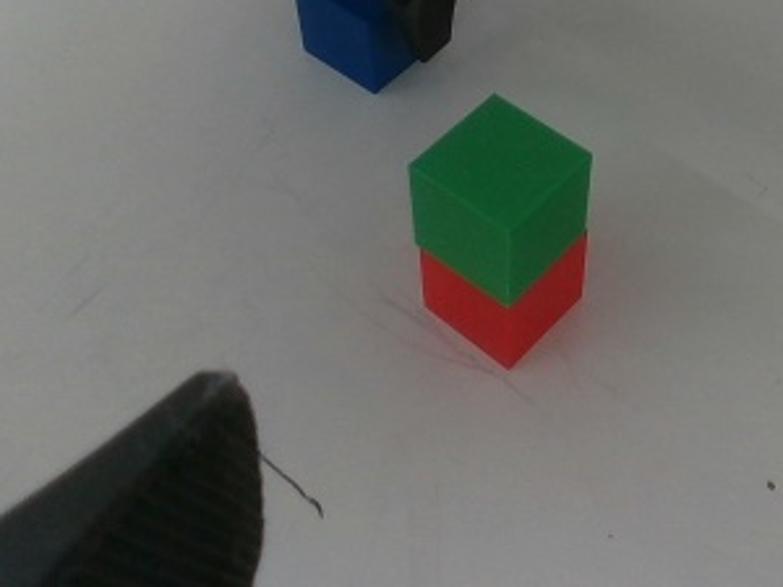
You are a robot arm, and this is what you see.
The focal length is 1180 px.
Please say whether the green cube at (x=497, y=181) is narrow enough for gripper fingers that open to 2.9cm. No
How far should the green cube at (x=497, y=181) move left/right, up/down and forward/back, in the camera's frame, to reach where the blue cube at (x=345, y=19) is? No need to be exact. 8cm to the left; 7cm up; 13cm forward
